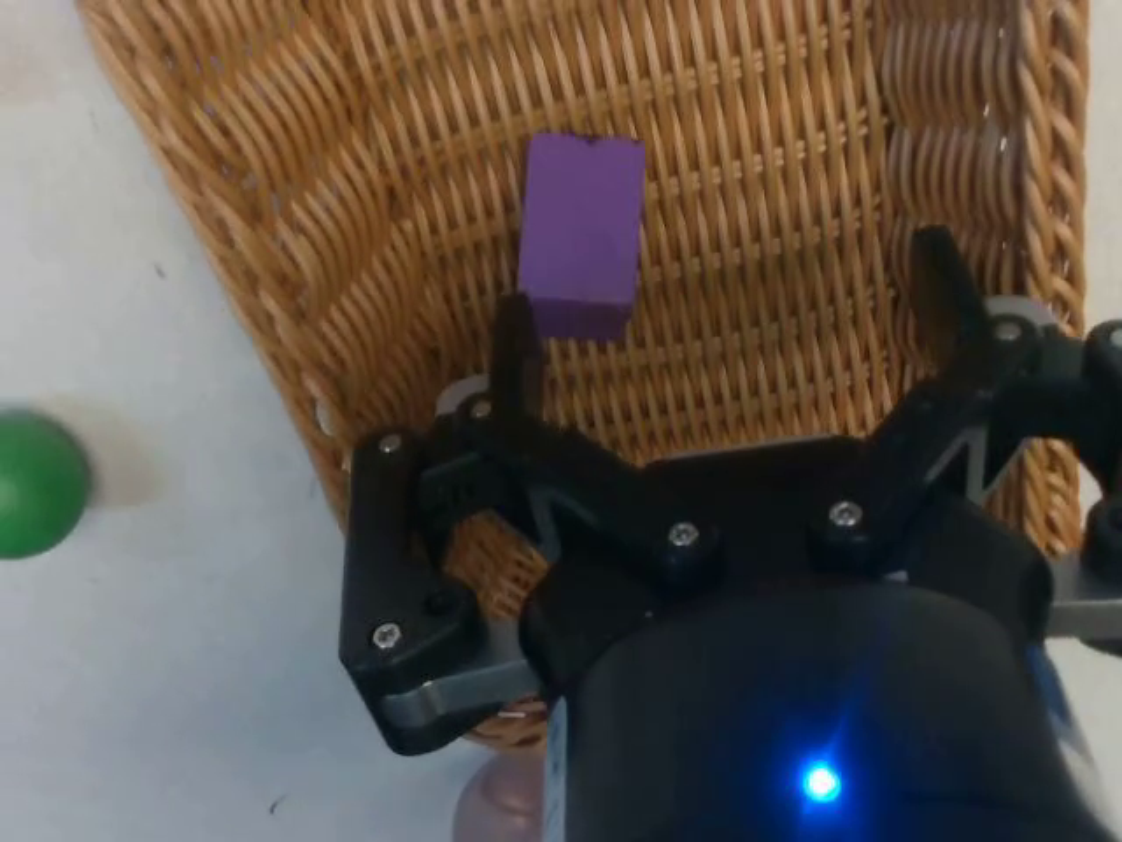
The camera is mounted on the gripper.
(1) In the real world, how wide is the purple block at pixel <582, 218>? Give it in cm. Answer in JSON.
Solution: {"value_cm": 2.9}
(2) How long is the purple block at pixel <582, 218> at its longest point? Give it in cm. Answer in JSON.
Solution: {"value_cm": 5.3}
(3) Say how far the green ball at pixel <44, 465> is from the basket at pixel <337, 141>. Give it in cm. Answer in JSON.
Solution: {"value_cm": 13.9}
(4) Say which is nearer to the lens: the green ball at pixel <44, 465> or the basket at pixel <337, 141>. Answer in JSON.
Solution: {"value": "basket"}
(5) i need the depth for the purple block at pixel <582, 218>
Give it in cm. Answer in JSON.
Solution: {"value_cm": 26.7}
